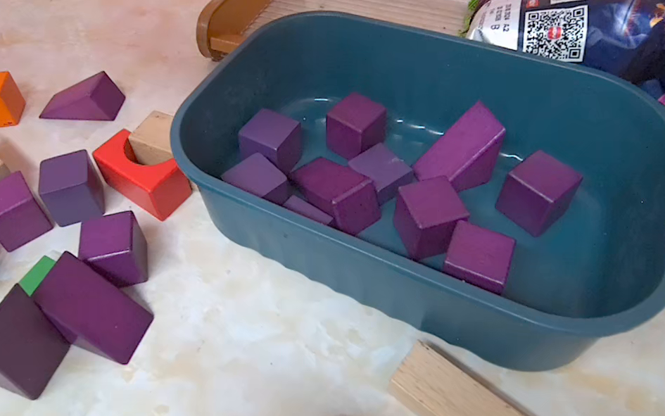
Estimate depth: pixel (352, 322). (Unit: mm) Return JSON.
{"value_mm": 255}

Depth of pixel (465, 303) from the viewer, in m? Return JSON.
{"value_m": 0.201}

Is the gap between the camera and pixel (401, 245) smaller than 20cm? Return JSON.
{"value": false}

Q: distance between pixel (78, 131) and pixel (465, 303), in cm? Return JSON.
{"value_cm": 30.7}

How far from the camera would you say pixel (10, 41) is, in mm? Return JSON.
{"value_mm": 428}

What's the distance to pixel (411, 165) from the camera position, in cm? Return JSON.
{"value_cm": 32.0}

